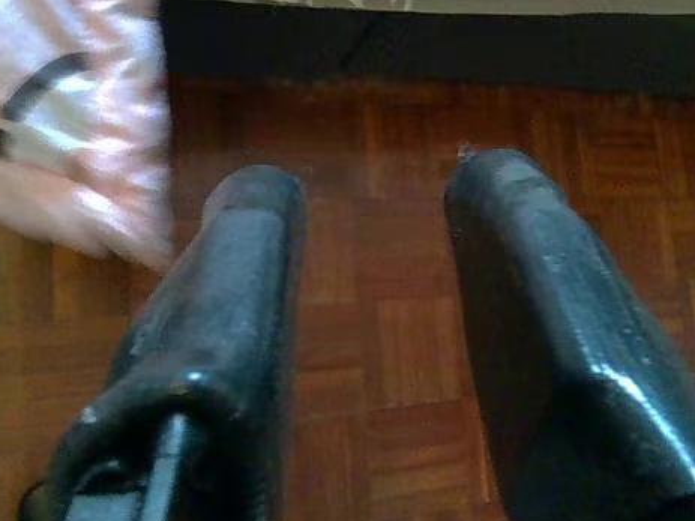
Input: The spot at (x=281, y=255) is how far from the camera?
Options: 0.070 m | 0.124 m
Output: 0.070 m
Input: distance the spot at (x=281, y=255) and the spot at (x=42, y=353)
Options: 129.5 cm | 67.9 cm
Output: 67.9 cm
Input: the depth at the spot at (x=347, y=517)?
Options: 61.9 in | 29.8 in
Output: 29.8 in
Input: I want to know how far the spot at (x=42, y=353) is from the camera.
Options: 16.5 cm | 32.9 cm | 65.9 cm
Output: 65.9 cm
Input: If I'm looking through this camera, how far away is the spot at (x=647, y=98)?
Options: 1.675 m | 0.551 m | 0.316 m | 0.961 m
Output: 0.961 m
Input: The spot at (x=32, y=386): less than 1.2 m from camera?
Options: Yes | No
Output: Yes
